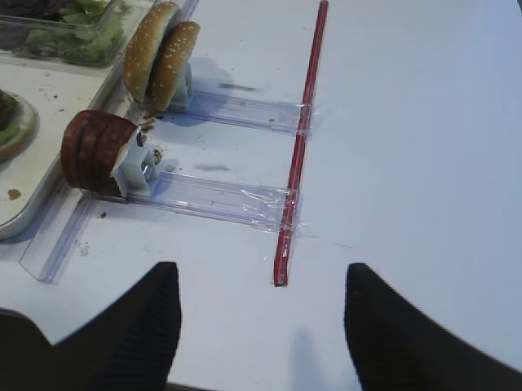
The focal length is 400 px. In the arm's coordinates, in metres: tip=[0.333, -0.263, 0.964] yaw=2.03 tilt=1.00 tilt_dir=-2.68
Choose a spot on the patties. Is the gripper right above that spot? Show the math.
Patties: pixel (94, 151)
Going straight down, the gripper lands at: (260, 387)
Offset right in the image ≈ -0.122 m
Offset up in the image ≈ 0.146 m
Image right, in the arm's axes = (cos(yaw), sin(yaw)) = (cos(2.03), sin(2.03)) = (-0.443, 0.896)
Image up, in the arm's axes = (-sin(yaw), cos(yaw)) = (-0.896, -0.443)
Move = offset right × image right + offset up × image up = -0.122 × (-0.443, 0.896) + 0.146 × (-0.896, -0.443) = (-0.077, -0.174) m
Target = tip + move = (0.333, -0.263) + (-0.077, -0.174) = (0.256, -0.437) m
Length of the move = √((-0.077)² + (-0.174)²) = 0.190 m
Lined up (within 0.02 m)? 0.190 ≥ 0.02, so no
